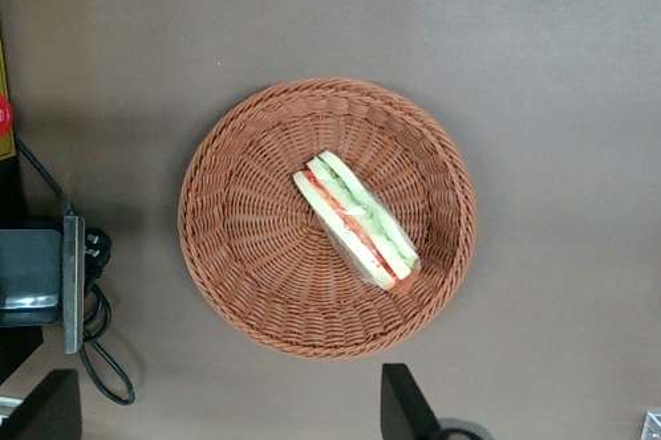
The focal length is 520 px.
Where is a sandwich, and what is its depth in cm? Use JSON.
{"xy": [381, 249], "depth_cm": 44.6}
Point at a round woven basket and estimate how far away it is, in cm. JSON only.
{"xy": [263, 260], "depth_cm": 56.4}
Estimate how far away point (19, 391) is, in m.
0.649
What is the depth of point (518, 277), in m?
0.567
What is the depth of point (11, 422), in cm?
11.4
